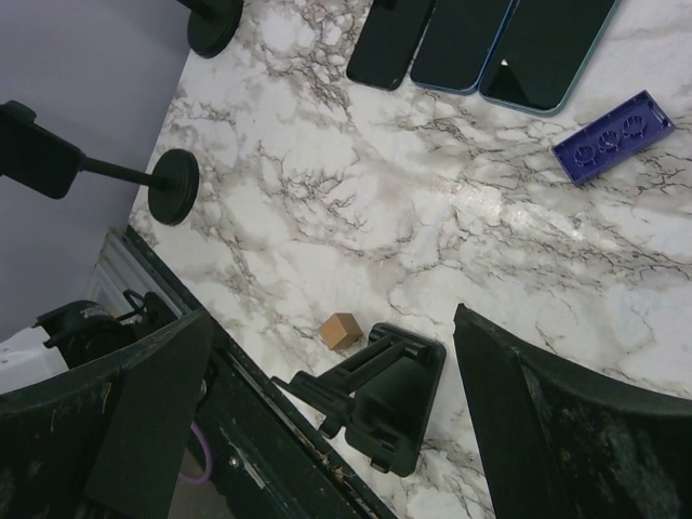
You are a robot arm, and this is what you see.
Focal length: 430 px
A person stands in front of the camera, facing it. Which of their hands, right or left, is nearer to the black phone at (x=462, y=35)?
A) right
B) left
B

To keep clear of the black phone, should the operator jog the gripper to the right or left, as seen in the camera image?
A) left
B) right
A

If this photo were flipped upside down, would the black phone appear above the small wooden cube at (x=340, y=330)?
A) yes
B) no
B

